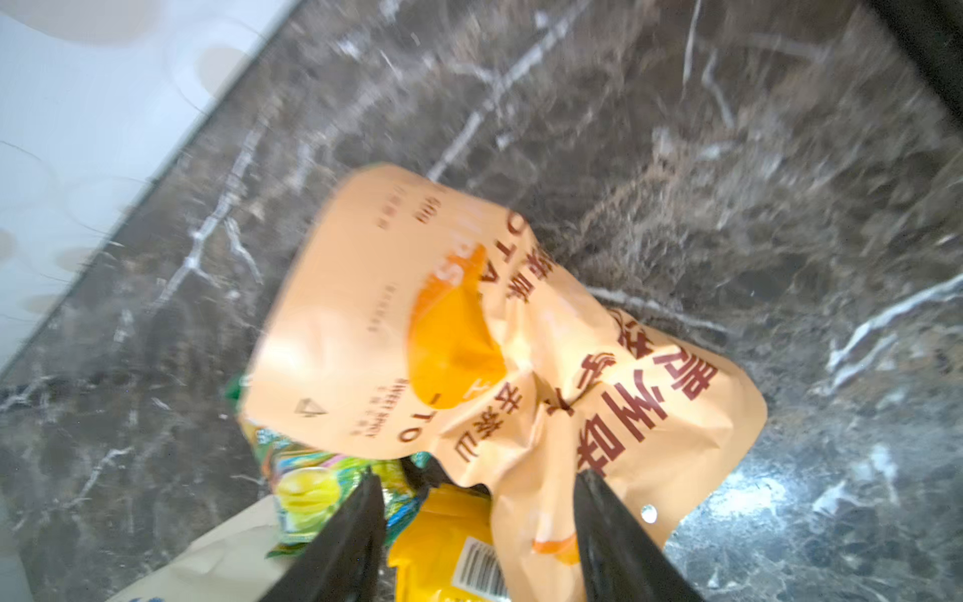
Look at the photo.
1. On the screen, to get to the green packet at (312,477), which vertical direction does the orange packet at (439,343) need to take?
Down
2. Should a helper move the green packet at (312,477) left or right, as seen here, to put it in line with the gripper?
Right
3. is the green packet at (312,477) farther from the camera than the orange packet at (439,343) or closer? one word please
Farther
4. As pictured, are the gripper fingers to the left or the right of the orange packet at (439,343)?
Right
